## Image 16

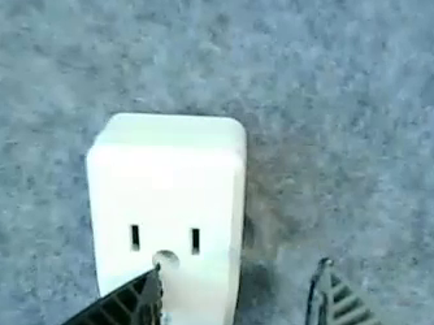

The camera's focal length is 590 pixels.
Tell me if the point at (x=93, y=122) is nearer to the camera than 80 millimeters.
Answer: No
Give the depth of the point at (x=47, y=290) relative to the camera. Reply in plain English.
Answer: Seen from the camera, the point at (x=47, y=290) lies at a depth of 155 millimeters.
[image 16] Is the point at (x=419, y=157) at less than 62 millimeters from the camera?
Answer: No
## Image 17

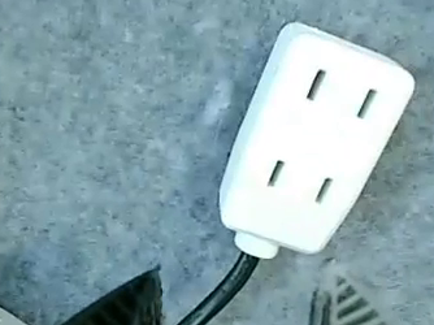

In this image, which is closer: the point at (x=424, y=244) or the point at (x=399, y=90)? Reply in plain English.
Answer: In the depth comparison of the point at (x=424, y=244) and the point at (x=399, y=90), the closer one is the point at (x=399, y=90).
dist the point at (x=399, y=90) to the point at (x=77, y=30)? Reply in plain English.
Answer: The segment joining the point at (x=399, y=90) and the point at (x=77, y=30) has a length of 76 millimeters.
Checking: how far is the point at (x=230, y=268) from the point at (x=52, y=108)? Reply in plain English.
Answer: The Euclidean distance from the point at (x=230, y=268) to the point at (x=52, y=108) measures 66 millimeters.
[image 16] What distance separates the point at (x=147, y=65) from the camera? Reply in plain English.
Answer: The distance from the camera to the point at (x=147, y=65) comes out to 134 millimeters.
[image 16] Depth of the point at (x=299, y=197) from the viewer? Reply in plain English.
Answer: Seen from the camera, the point at (x=299, y=197) lies at a depth of 145 millimeters.
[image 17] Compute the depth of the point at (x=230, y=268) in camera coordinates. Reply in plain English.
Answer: The camera is separated from the point at (x=230, y=268) by 166 millimeters.
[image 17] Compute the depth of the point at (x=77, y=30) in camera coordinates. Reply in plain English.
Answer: The estimated depth of the point at (x=77, y=30) from the camera is 137 millimeters.
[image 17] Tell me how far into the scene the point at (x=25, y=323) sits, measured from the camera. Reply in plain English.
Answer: From the look of it, the point at (x=25, y=323) is 165 millimeters from the camera.
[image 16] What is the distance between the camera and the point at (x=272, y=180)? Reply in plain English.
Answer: The point at (x=272, y=180) appears at a camera distance of 143 millimeters.
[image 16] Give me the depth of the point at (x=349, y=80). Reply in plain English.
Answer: The depth at the point at (x=349, y=80) is 134 millimeters.
